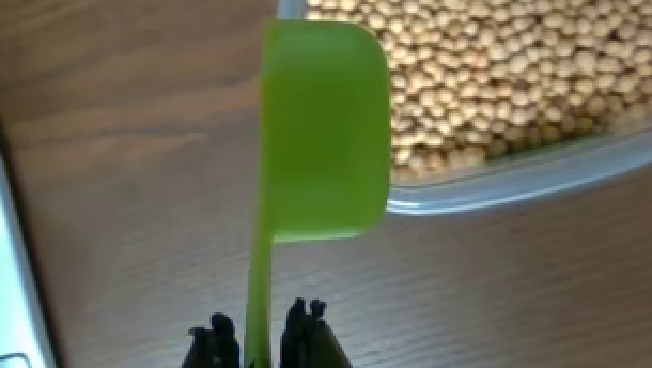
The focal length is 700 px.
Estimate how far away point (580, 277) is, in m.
0.31
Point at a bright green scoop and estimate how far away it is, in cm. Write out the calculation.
Position in the image: (323, 80)
Endpoints: (262, 199), (384, 206)
Apparent size = √((384 − 262)² + (206 − 199)²) = 122 px
True size ≈ 2.0 cm
Distance from the camera = focal length × true size ÷ apparent size = 700 × 2.0 ÷ 122 = 11.5 cm
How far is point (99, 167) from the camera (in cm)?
34.5
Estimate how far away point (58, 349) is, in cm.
34.8
